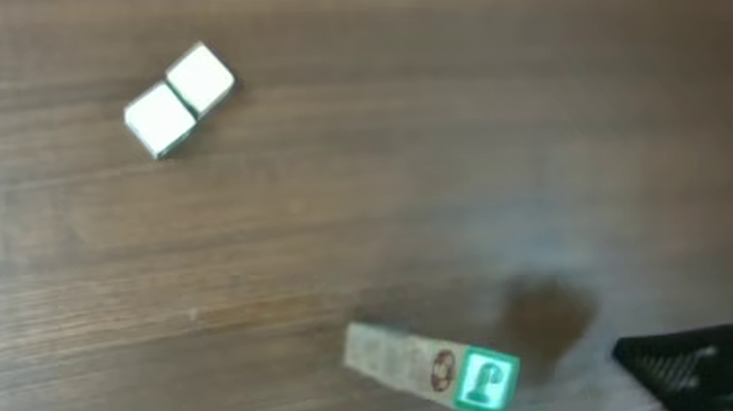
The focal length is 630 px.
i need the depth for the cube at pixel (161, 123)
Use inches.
~14.8 in
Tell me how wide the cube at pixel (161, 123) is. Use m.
~0.033 m
